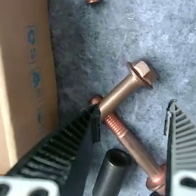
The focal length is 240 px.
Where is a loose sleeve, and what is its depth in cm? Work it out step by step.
Location: (112, 174)
Opposite edges: (99, 171), (122, 181)
Apparent size = √((122 − 99)² + (181 − 171)²) = 25 px
Real size ≈ 1.7 cm
Distance = focal length × real size / apparent size = 240 × 1.7 / 25 = 16.3 cm
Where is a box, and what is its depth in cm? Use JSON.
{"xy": [13, 68], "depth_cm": 11.0}
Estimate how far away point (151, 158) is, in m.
0.154
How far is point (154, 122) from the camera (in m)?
0.153
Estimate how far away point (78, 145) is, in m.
0.100
